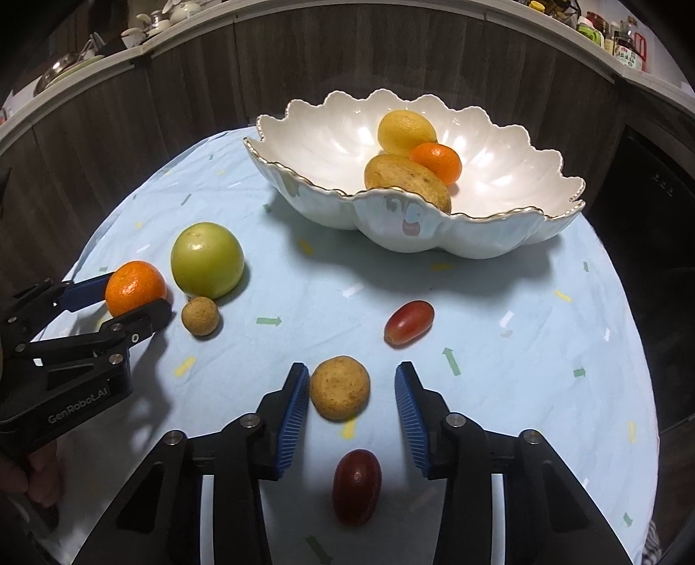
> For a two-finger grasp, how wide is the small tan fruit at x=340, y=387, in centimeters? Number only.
2.5
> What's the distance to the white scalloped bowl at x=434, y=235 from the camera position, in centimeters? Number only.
12.3
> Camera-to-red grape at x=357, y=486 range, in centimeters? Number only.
8.3
